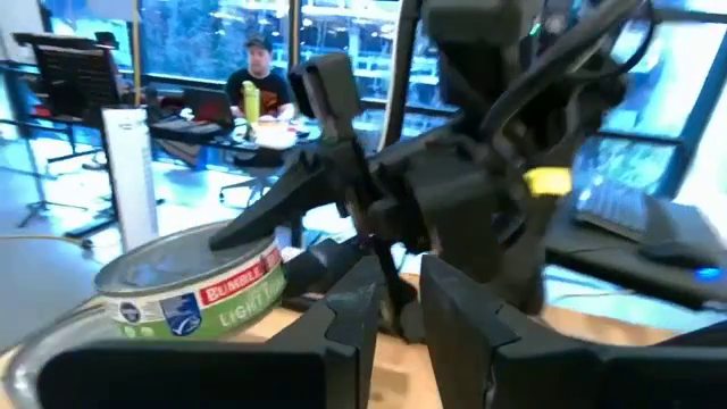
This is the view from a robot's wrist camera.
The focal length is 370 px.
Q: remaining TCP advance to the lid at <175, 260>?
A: 68 millimetres
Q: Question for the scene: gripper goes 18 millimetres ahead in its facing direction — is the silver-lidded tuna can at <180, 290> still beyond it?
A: yes
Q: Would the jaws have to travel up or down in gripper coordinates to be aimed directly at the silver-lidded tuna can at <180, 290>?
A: down
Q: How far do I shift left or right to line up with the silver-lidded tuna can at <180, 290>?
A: 94 millimetres to the left
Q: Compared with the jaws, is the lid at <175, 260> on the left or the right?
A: left
